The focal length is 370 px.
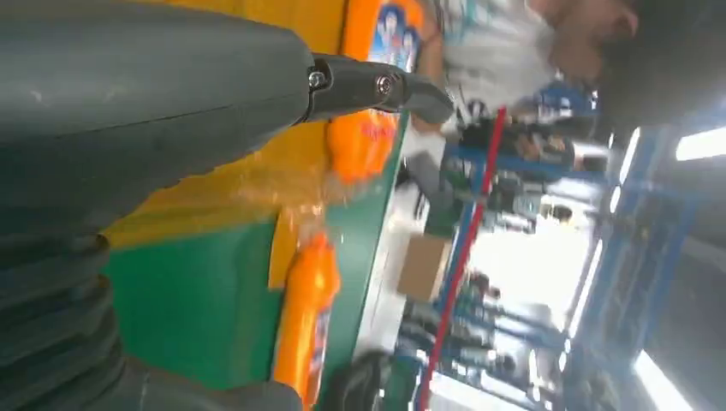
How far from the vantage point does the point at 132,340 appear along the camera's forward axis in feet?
1.024

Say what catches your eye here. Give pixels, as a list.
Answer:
- bottle [305, 316]

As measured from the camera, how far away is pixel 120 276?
11.21 inches

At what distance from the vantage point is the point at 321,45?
17.77 inches

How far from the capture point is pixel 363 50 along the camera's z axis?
43.8 cm

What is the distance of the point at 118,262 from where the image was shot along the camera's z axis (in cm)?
27.9

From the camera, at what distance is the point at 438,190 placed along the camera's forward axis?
3.443 feet
